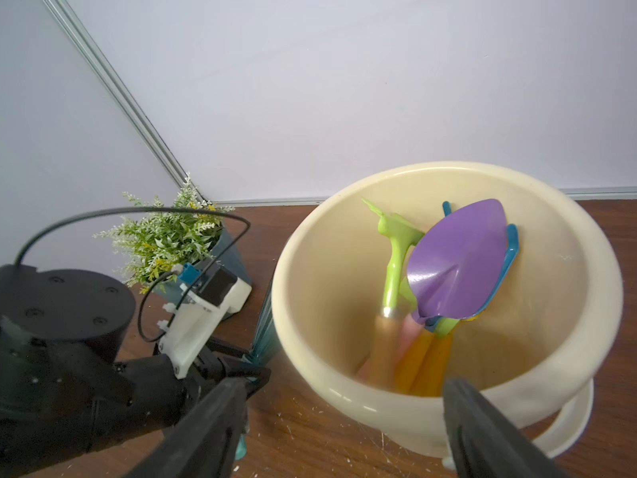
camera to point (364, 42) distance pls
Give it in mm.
407
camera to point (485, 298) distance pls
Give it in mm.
228
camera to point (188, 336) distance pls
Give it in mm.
249
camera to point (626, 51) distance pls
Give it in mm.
302
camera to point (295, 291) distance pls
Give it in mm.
221
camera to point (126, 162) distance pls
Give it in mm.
696
